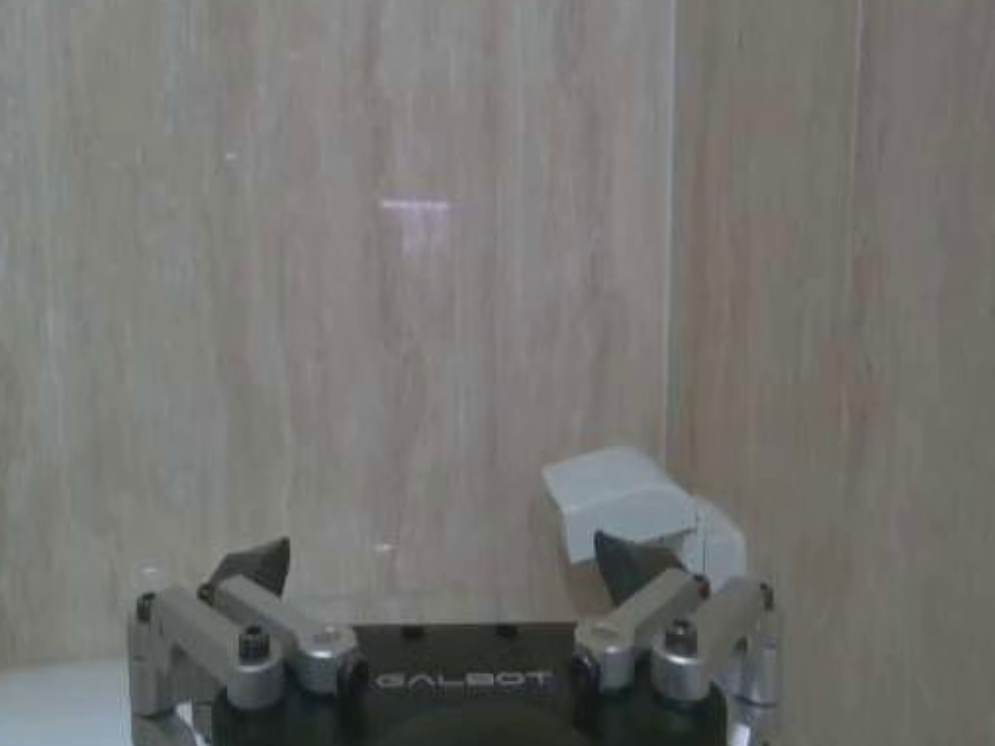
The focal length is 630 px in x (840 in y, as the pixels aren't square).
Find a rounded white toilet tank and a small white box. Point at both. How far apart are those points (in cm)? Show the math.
Rounded white toilet tank: at (22, 733), depth ≈ 45.2 cm
Small white box: at (627, 502), depth ≈ 48.8 cm
Difference in the image plane ≈ 47.0 cm
Depth difference = 48.8 − 45.2 = 3.6 cm
Straight-line distance = √(difference in the image plane² + depth difference²) = √(47.0² + 3.6²) = 47.1 cm
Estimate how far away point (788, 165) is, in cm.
44.4
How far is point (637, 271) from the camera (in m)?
0.58
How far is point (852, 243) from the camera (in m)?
0.38
